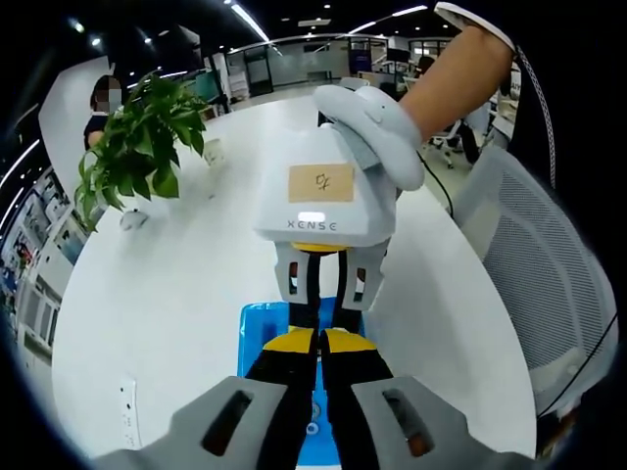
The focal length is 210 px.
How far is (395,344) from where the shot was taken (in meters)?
0.20

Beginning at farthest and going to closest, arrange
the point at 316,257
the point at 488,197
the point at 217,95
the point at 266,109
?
the point at 217,95 > the point at 266,109 > the point at 488,197 > the point at 316,257

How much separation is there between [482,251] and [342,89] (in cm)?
37.6

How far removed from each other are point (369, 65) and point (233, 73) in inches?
152.48

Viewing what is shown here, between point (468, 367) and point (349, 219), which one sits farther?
point (468, 367)

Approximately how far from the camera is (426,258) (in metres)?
0.28

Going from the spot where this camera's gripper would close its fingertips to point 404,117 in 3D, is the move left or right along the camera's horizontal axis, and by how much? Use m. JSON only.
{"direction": "right", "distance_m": 0.030}

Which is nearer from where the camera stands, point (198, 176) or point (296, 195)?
point (296, 195)

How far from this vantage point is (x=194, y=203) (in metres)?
0.44

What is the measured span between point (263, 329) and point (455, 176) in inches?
82.19

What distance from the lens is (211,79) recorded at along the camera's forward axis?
105.1 centimetres

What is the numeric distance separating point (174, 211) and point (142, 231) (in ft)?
0.38

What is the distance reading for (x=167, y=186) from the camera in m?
0.32

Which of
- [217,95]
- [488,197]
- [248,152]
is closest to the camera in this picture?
[488,197]

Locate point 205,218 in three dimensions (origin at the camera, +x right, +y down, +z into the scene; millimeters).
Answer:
(-238, -38, 392)

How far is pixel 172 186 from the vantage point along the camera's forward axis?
331 millimetres

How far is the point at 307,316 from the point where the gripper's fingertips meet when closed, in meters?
0.04

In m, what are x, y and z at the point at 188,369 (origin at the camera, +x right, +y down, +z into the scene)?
(-0.170, 0.176, 0.192)

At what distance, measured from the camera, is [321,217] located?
0.255 feet

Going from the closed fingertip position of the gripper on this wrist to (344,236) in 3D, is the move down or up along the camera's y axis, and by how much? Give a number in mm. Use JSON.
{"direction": "up", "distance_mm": 59}

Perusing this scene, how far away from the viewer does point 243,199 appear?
0.42 meters

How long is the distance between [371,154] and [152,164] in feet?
1.37

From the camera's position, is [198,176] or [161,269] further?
[198,176]

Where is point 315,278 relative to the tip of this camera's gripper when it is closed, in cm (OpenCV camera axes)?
(-0.5, -2.5, 4.6)

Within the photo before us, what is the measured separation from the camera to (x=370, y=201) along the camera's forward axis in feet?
0.26

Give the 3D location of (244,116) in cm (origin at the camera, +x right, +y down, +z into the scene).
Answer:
(-44.0, -73.0, 104.2)
